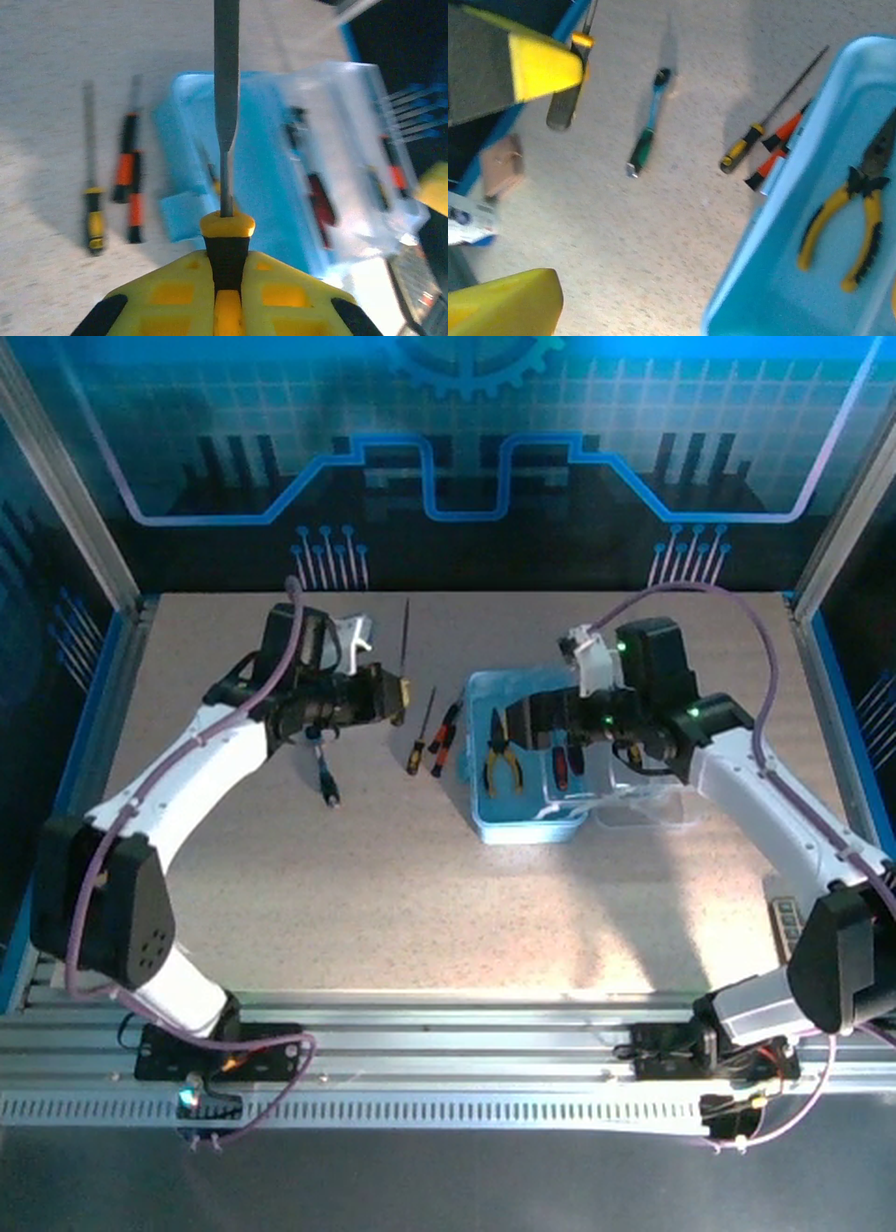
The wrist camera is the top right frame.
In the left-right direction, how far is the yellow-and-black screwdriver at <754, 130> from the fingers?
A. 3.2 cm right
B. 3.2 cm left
A. 3.2 cm right
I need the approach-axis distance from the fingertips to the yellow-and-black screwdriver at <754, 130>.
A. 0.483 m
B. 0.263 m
B. 0.263 m
